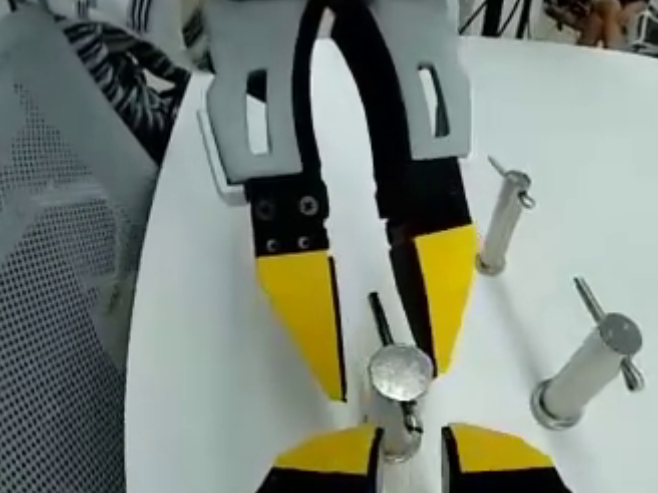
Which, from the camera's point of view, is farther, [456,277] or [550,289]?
[550,289]

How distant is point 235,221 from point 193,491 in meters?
0.16

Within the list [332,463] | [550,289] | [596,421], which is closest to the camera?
[332,463]

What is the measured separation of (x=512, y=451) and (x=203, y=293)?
0.596 feet

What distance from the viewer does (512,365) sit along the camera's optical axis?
0.19 meters

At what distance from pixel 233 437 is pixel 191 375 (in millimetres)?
39

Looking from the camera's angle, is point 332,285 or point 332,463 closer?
point 332,463

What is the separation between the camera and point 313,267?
0.12 meters

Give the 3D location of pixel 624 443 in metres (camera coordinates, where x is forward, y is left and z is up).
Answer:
(0.148, -0.135, -0.096)

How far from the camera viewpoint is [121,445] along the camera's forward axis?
0.20 metres

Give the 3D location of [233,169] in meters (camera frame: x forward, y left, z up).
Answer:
(0.116, 0.027, 0.021)

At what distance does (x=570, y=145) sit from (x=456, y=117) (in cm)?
25.7

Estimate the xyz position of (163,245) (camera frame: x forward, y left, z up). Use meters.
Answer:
(0.253, 0.104, 0.000)

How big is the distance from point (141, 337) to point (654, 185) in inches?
15.46

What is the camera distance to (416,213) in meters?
0.12

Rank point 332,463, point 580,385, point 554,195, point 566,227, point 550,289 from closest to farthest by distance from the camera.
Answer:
1. point 332,463
2. point 580,385
3. point 550,289
4. point 566,227
5. point 554,195

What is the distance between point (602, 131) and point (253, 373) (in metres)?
0.37

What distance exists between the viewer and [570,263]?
0.745ft

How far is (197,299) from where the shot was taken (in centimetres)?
22.3

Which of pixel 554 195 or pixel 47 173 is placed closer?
pixel 47 173

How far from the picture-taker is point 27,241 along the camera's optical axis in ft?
0.64

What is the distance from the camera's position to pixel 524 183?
0.18 m

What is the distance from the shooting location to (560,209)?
10.27 inches
